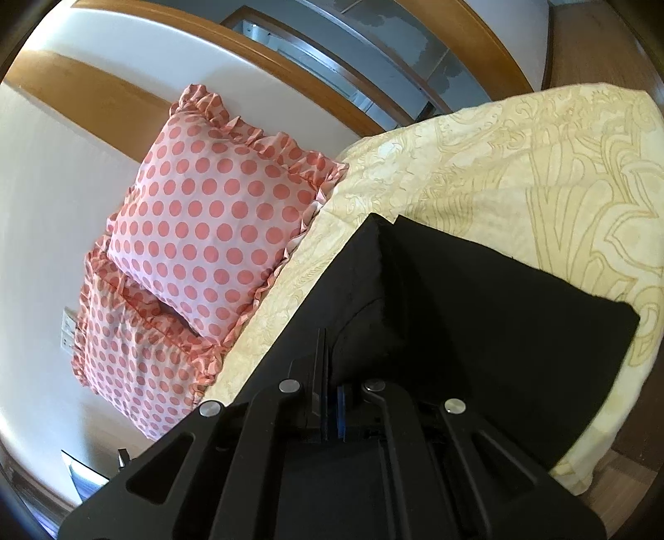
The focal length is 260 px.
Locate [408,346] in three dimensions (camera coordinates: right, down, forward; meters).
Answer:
(0.035, 0.035, 0.110)

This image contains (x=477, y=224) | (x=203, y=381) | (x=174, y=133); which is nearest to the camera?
(x=477, y=224)

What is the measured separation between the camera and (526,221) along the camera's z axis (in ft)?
0.337

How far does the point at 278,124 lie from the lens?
535 mm

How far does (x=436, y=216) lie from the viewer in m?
0.165

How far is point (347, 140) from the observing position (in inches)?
23.53

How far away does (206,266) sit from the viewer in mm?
405

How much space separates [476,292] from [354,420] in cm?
8.5

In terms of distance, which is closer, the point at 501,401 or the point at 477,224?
the point at 501,401

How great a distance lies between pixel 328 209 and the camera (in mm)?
369

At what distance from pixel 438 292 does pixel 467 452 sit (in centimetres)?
9.1

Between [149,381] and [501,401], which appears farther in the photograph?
[149,381]

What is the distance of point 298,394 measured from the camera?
7.5 cm

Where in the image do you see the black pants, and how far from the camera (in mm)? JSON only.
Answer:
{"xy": [477, 315], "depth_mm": 106}

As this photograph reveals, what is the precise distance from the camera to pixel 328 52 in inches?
59.96

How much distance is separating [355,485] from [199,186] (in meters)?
0.449

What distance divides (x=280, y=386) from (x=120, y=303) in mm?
626

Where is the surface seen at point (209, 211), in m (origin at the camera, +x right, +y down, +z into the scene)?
(-0.205, -0.099, 0.388)
